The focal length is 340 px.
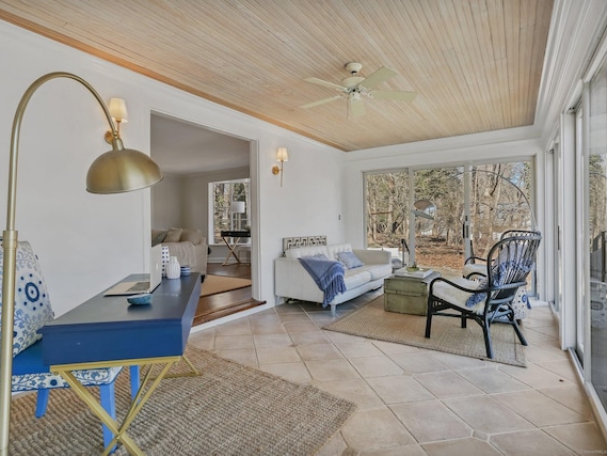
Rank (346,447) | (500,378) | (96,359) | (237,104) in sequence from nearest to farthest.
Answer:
1. (96,359)
2. (346,447)
3. (500,378)
4. (237,104)

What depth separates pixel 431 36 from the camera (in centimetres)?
258

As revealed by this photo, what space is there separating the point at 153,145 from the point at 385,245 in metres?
4.57

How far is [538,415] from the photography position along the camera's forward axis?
2074 millimetres

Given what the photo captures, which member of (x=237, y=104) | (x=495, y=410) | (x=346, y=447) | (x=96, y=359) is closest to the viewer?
(x=96, y=359)

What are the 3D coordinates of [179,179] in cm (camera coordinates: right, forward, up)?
(-347, 952, 134)

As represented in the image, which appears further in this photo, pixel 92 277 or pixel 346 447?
pixel 92 277

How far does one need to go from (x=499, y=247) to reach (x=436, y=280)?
2.18 ft

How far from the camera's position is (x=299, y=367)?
275 cm

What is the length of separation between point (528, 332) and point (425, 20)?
307 centimetres

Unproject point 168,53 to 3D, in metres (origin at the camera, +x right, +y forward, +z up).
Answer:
(-1.09, 2.72, 1.39)

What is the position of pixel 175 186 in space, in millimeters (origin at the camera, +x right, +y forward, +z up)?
(-3554, 9412, 1152)

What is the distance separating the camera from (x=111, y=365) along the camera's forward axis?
1387mm

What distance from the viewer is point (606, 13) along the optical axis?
1.75m

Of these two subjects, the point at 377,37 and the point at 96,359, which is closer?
the point at 96,359

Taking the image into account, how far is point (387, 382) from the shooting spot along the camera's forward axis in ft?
8.23

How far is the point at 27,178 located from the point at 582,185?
3977 millimetres

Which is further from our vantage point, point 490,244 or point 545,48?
point 490,244

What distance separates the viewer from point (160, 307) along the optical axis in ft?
5.28

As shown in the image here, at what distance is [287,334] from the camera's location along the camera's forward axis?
11.7 ft

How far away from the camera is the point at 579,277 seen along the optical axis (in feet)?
8.87

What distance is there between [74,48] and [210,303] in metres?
2.95

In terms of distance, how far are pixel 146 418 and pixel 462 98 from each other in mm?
4206
